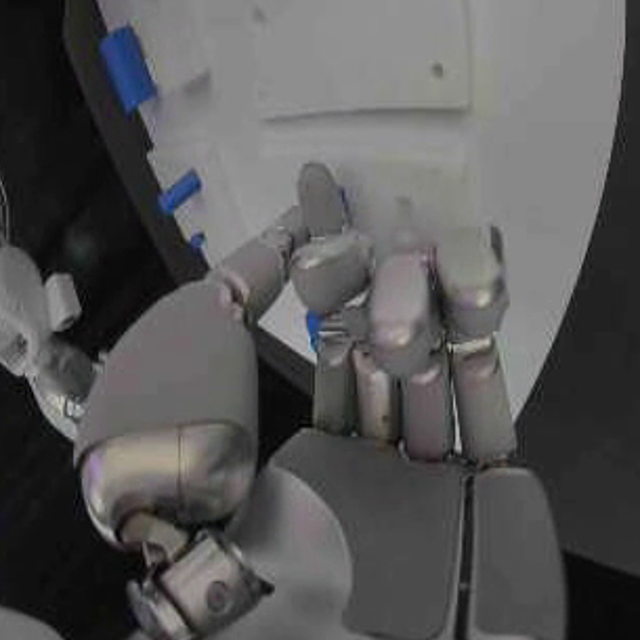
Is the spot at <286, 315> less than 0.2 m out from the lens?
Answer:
No.
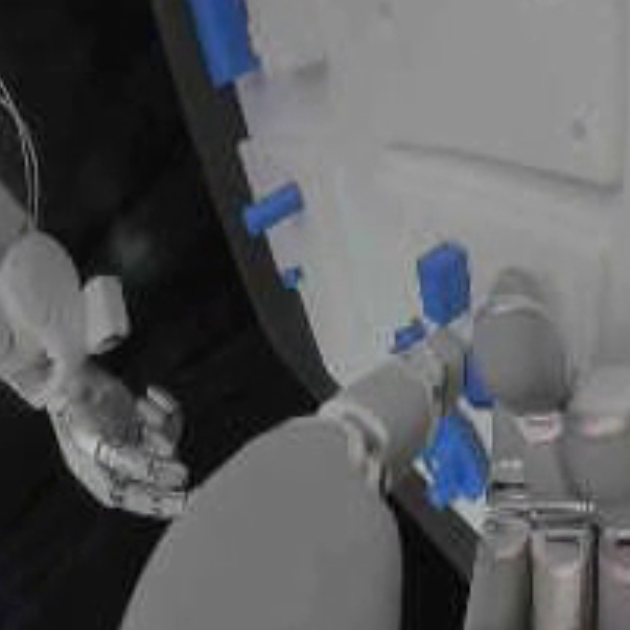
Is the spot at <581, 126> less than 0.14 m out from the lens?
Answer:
Yes.
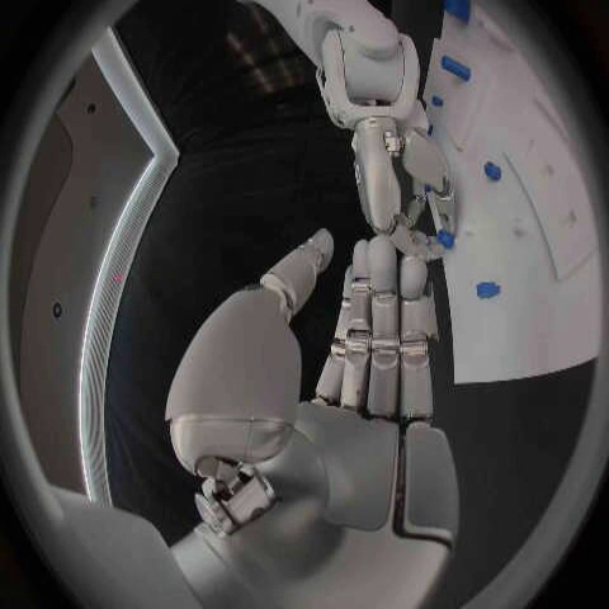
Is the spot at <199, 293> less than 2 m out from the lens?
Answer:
Yes.
